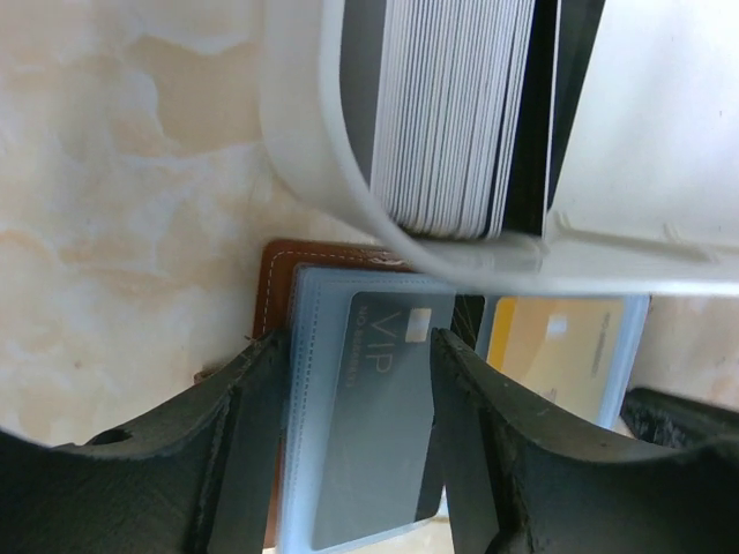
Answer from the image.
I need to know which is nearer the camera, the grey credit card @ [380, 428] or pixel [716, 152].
grey credit card @ [380, 428]
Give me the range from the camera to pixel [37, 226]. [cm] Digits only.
12.3
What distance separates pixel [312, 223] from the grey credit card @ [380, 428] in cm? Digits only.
6.9
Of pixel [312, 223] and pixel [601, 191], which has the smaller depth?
pixel [312, 223]
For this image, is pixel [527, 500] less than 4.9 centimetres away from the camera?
no
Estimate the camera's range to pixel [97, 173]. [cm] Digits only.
12.5
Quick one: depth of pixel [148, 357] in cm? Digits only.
14.1
